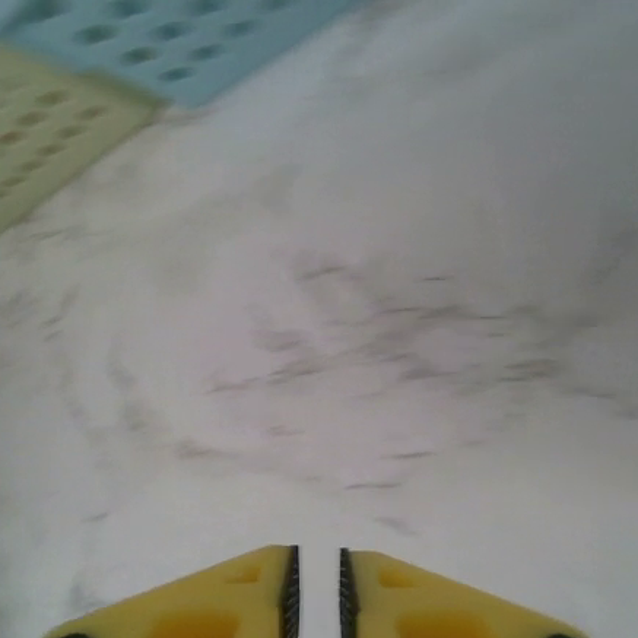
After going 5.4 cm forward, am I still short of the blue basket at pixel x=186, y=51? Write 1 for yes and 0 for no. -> 1
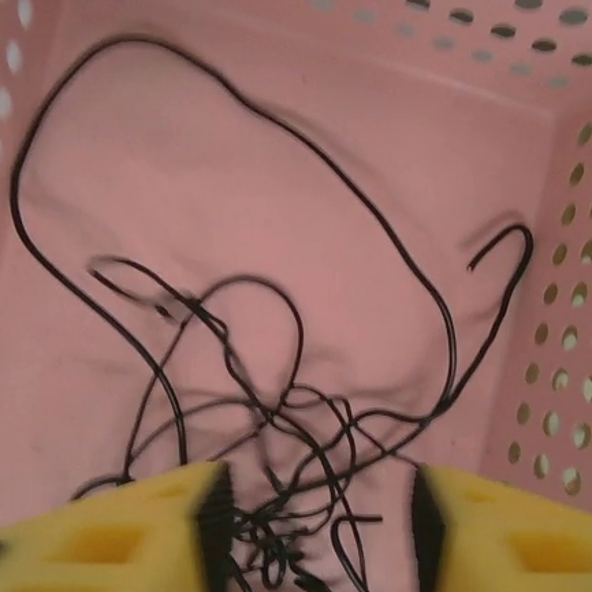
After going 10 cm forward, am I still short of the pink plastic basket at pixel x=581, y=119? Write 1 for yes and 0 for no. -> 1
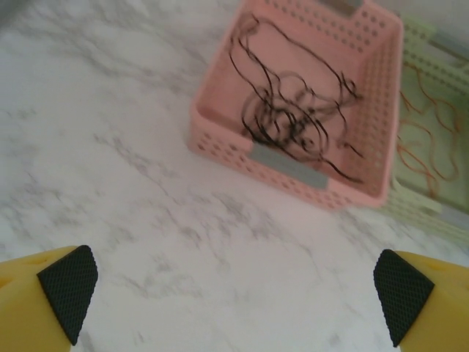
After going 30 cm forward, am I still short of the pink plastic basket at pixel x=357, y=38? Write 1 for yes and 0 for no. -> 1
